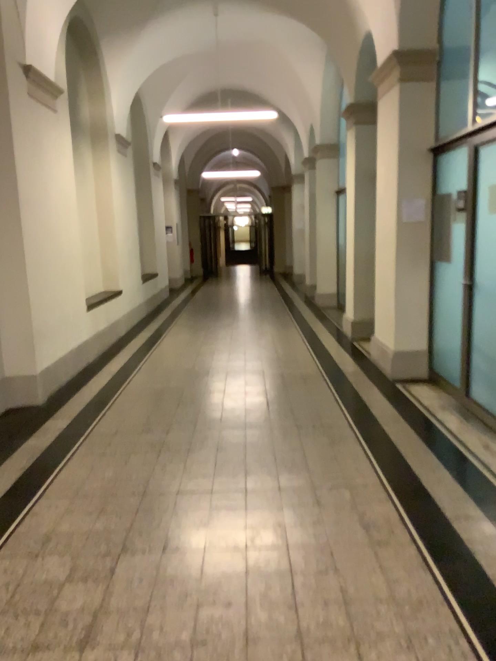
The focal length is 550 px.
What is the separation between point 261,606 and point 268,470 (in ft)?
4.08

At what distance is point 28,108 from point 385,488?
14.1 ft

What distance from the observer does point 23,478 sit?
3432 mm

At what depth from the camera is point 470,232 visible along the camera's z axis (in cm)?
430

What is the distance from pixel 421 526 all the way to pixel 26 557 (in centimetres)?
191

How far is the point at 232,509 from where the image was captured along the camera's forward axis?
2.95 metres

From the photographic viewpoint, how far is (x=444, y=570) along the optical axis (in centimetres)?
238

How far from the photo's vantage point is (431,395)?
4.82m

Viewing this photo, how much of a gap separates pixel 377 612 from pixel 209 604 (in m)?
0.66

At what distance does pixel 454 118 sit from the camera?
4.41m

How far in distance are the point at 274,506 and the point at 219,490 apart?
36 cm

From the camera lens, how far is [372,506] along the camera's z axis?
9.62 feet

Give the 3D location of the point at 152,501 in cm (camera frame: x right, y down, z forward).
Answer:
(-53, 99, 306)

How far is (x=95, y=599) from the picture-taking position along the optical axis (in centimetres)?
227

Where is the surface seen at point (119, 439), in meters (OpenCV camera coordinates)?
(-0.93, 0.84, 3.97)

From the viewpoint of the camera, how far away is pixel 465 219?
4340mm

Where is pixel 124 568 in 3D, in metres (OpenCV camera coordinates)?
(-0.55, 1.11, 2.47)
